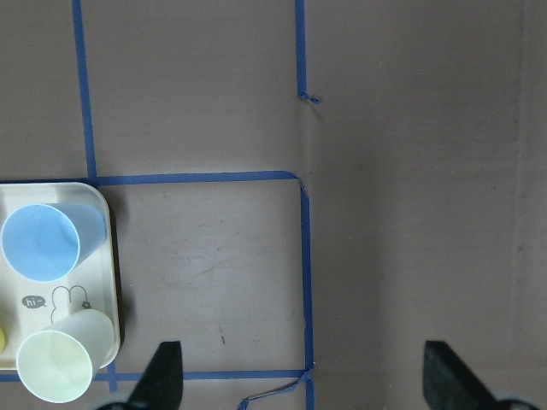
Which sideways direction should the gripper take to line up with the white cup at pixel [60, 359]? left
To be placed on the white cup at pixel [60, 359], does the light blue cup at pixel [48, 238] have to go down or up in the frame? down
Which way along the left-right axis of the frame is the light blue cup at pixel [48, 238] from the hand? left
